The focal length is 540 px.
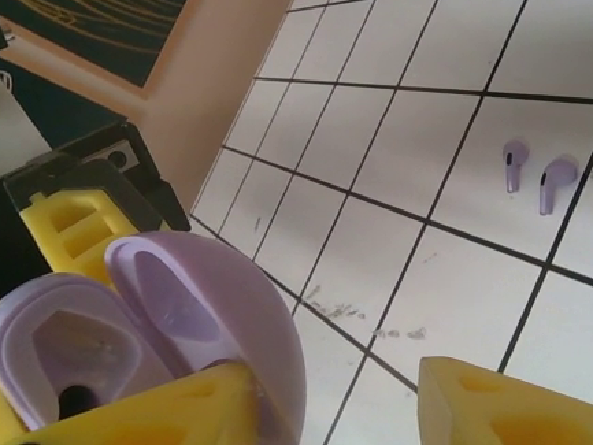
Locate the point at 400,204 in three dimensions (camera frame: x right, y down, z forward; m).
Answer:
(0.079, -0.014, 0.406)

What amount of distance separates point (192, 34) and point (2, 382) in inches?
27.95

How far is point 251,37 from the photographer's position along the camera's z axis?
76.3 cm

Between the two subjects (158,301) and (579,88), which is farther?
(579,88)

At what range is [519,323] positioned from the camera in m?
0.295

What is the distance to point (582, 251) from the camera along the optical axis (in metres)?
0.279

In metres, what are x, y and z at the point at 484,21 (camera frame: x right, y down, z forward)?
(0.145, -0.155, 0.400)

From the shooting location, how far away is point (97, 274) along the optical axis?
12.0 centimetres

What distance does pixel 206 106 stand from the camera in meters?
0.760

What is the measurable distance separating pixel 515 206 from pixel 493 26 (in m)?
0.154

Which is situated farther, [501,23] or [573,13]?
[501,23]

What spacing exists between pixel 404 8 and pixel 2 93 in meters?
0.416

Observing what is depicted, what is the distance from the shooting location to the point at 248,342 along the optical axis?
0.089 metres

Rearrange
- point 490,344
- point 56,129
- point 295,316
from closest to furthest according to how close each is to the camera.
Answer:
point 490,344, point 295,316, point 56,129

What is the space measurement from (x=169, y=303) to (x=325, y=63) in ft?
1.702

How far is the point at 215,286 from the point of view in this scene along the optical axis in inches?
3.55

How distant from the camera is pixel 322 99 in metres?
0.554

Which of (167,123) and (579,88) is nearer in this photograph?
(579,88)

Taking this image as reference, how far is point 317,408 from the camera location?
0.403 m

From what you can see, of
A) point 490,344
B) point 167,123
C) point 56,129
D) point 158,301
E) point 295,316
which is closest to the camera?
point 158,301

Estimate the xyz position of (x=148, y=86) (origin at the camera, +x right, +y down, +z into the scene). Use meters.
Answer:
(-0.197, -0.182, 0.724)

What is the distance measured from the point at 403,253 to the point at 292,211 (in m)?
0.164

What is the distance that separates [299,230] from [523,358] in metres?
0.255
